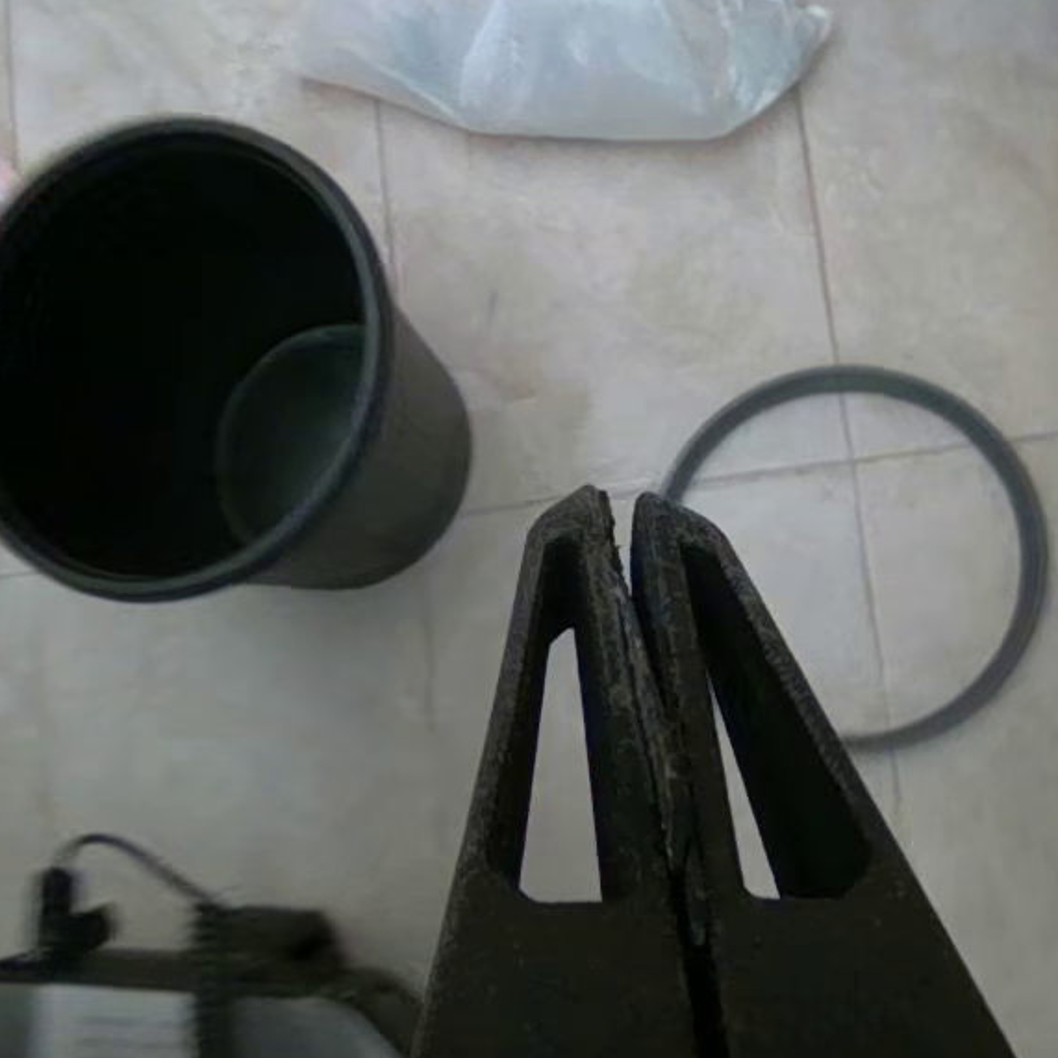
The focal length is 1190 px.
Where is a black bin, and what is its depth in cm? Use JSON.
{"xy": [202, 404], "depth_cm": 85.9}
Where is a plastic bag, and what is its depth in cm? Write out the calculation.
Pixel: (532, 21)
Edge pixels: (302, 24), (827, 24)
Apparent size = 827 − 302 = 525 px
True size ≈ 36.1 cm
Depth = focal length × true size / apparent size = 1190 × 36.1 / 525 = 81.8 cm
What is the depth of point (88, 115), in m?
0.93
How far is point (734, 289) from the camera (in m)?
0.82
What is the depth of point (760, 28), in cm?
77.1
